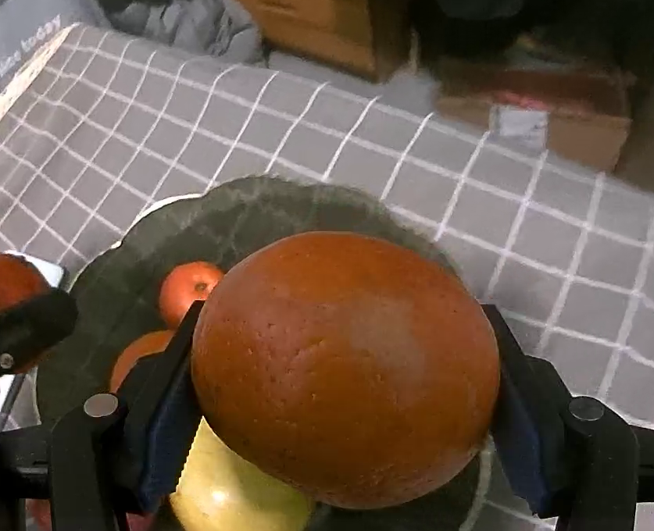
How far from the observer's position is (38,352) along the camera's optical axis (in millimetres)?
138

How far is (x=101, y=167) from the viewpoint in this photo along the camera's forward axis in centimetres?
35.9

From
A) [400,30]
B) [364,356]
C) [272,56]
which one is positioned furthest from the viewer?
[272,56]

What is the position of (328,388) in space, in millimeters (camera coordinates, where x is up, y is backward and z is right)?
(-20, -75, 0)

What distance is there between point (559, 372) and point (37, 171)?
42.2 cm

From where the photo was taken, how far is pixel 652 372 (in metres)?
0.205

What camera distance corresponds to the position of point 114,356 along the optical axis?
269 mm

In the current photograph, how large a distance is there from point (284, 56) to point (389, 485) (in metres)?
0.922

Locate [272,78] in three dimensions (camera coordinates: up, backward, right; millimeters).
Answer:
(138, -338, -42)

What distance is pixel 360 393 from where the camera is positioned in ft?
0.245

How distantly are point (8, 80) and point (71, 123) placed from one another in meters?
0.134

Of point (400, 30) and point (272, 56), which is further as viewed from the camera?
point (272, 56)

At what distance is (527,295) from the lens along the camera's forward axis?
25.2 cm

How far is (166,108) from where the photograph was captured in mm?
361

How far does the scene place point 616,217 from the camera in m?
0.246

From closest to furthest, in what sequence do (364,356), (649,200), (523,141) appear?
(364,356) → (649,200) → (523,141)

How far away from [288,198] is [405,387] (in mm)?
229

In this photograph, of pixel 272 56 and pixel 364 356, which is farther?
pixel 272 56

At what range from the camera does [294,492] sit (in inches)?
7.56

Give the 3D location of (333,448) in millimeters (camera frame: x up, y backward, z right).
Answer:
(-31, -77, 1)

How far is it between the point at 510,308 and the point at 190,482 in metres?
0.185

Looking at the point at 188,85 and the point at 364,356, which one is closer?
the point at 364,356

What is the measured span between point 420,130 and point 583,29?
1.899ft
